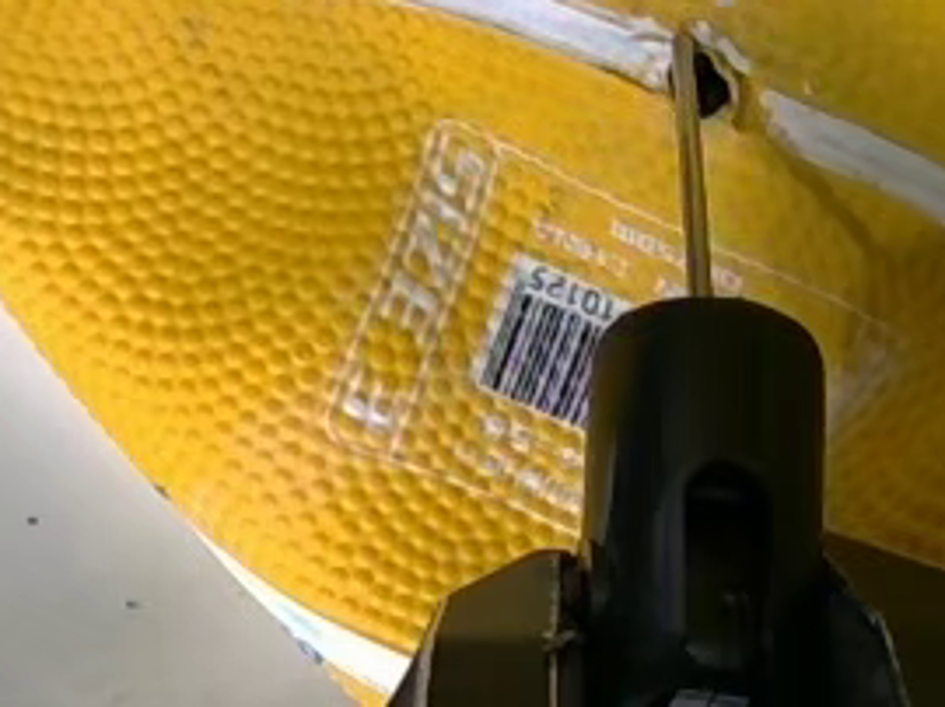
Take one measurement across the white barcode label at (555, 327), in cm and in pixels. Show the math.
Real size ≈ 1.3 cm
Endpoints: (525, 403), (576, 277)
Size in the image = sqrt((576 - 525)^2 + (403 - 277)^2) = 136 px
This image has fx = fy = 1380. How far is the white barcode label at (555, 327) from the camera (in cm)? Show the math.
Depth = focal length * real size / size in the image = 1380 * 1.3 / 136 = 13.2 cm
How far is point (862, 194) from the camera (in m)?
0.114
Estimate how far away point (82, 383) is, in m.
0.140
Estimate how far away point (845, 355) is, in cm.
11.9
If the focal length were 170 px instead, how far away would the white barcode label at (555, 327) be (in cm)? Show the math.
Depth = focal length * real size / size in the image = 170 * 1.3 / 136 = 1.6 cm
